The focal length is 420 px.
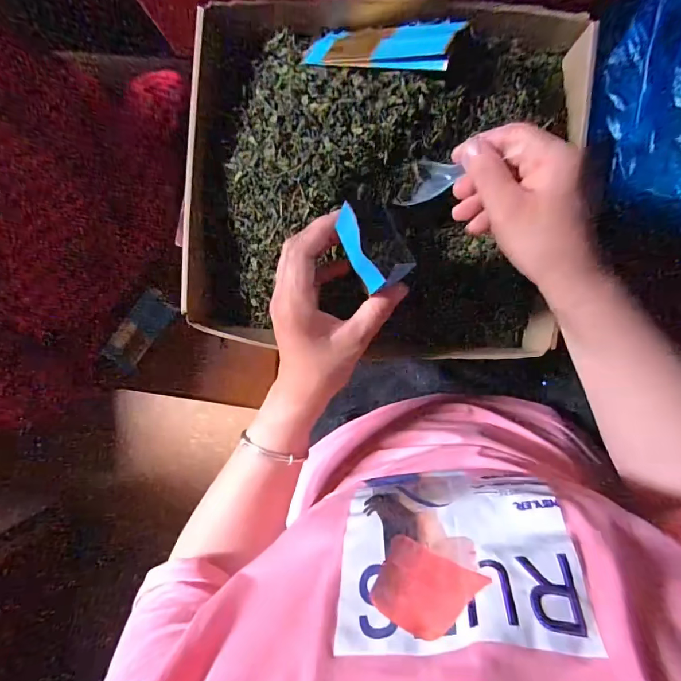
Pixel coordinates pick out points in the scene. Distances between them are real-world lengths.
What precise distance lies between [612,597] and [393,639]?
107 mm

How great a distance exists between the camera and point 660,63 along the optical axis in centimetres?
34.6

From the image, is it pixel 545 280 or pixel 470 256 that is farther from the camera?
pixel 470 256

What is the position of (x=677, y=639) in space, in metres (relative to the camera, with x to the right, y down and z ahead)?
(0.151, 0.134, 0.187)

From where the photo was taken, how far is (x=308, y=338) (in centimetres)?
30.7

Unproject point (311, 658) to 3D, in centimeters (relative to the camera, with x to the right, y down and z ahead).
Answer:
(-1.5, 15.8, 20.3)

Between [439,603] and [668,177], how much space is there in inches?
13.21

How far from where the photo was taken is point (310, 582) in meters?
0.24

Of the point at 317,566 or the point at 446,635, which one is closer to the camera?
the point at 446,635

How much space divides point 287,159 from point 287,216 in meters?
0.04

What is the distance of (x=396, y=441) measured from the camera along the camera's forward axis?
1.341 ft

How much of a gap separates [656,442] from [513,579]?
178 millimetres

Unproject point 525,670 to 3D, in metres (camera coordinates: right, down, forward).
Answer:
(0.081, 0.145, 0.181)

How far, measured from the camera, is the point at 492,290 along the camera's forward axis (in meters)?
0.40

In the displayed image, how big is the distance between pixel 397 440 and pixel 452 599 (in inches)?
7.75

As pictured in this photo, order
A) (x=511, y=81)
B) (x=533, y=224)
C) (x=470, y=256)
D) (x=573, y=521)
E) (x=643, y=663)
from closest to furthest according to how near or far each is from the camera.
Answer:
(x=643, y=663), (x=573, y=521), (x=533, y=224), (x=511, y=81), (x=470, y=256)

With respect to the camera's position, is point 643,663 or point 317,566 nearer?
point 643,663

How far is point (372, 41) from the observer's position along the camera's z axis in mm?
349

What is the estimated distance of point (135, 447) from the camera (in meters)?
1.07

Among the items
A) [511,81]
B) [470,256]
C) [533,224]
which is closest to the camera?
[533,224]

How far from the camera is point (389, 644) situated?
8.03 inches

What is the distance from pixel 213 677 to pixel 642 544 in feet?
0.78

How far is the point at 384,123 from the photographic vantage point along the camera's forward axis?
1.099 ft
